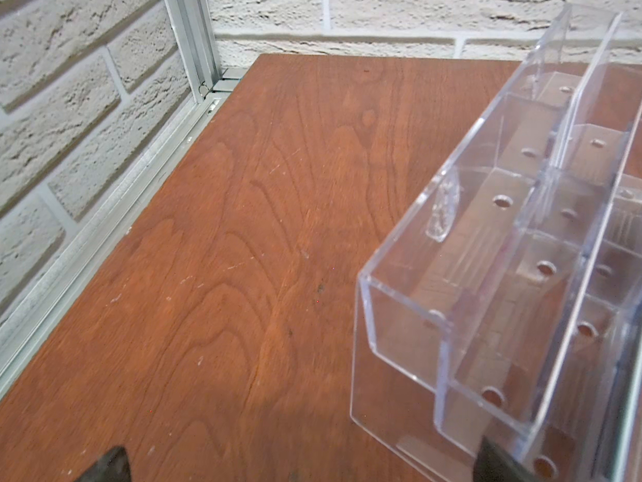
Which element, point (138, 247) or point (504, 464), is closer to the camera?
point (504, 464)

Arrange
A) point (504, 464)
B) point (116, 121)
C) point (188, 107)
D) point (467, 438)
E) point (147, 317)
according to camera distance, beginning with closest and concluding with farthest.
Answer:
point (504, 464) → point (467, 438) → point (147, 317) → point (116, 121) → point (188, 107)

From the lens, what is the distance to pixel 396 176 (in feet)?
0.88

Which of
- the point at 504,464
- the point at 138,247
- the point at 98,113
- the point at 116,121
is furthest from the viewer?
the point at 116,121

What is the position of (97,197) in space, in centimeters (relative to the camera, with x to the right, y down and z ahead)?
(-20.8, -3.7, 31.5)

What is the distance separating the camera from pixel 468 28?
376mm

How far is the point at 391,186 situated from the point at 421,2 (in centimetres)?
22.2

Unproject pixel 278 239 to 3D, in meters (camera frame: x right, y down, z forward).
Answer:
(-0.029, 0.000, 0.233)

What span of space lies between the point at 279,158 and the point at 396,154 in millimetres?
95

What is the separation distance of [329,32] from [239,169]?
216 millimetres

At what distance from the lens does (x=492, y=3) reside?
1.177ft

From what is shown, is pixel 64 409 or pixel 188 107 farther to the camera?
pixel 188 107

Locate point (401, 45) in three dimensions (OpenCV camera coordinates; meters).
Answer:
(0.086, -0.198, 0.399)

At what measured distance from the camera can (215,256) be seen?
225 millimetres

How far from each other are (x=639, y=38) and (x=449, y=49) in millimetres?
166

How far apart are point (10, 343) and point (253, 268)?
0.19m

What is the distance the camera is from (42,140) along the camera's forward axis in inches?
10.17

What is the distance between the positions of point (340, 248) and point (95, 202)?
240 millimetres

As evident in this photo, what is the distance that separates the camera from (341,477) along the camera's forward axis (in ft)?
0.46

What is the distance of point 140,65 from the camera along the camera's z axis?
35.3 cm

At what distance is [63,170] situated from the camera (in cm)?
27.9

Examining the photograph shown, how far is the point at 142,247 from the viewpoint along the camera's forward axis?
234 mm

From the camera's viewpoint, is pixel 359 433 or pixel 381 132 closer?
pixel 359 433
